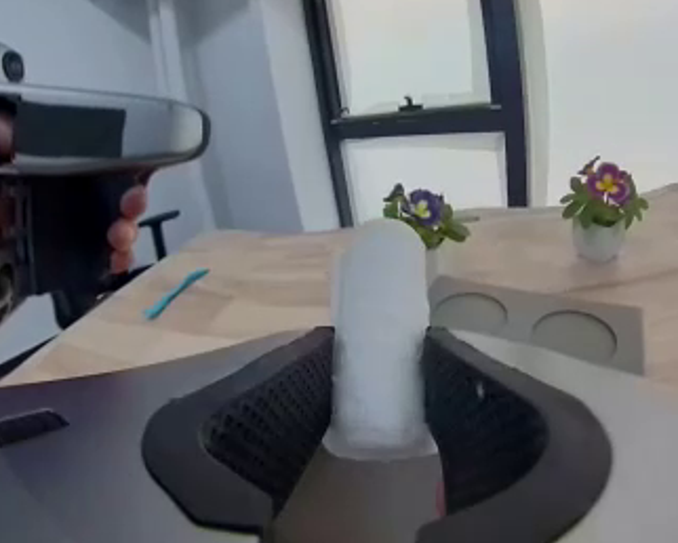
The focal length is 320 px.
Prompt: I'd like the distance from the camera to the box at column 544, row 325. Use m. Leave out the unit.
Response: 0.290

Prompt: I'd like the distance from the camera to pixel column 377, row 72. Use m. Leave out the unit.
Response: 1.194

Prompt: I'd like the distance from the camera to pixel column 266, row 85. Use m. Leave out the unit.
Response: 1.224

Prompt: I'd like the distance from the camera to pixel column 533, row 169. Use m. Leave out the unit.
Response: 0.981

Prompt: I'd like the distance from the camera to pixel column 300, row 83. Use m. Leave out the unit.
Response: 1.277

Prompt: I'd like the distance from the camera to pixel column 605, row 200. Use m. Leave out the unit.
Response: 0.339

